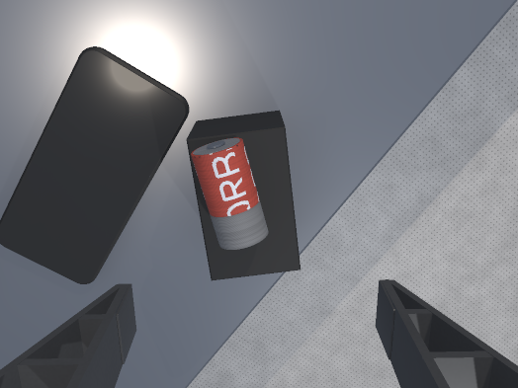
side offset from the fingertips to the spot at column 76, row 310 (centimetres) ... left: 12.2
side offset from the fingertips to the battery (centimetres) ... left: 1.1
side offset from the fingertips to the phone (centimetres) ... left: 9.8
